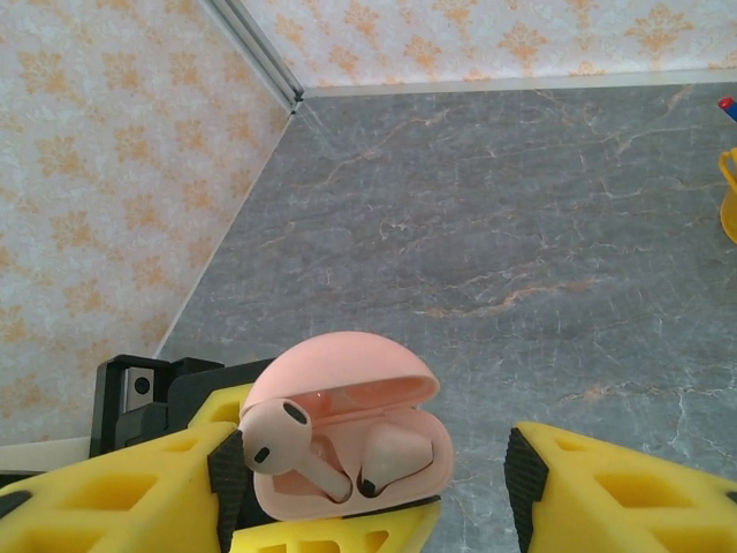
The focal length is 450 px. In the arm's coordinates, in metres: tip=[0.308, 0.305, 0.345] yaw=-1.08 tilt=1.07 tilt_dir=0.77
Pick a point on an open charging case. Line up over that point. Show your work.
Open charging case: at (346, 375)
Going straight down, the gripper lands at: (395, 450)
Offset right in the image ~ -0.007 m
Offset up in the image ~ 0.015 m
Image right, in the arm's axes = (cos(yaw), sin(yaw)) = (cos(-1.08), sin(-1.08)) = (0.471, -0.882)
Image up, in the arm's axes = (-sin(yaw), cos(yaw)) = (0.882, 0.471)
Move = offset right * image right + offset up * image up = -0.007 * (0.471, -0.882) + 0.015 * (0.882, 0.471) = (0.010, 0.013) m
Goal = tip + move = (0.308, 0.305) + (0.010, 0.013) = (0.318, 0.318) m
Length of the move = sqrt(0.010**2 + 0.013**2) = 0.016 m
Already lined up (within 0.02 m)? 0.016 < 0.02, so yes
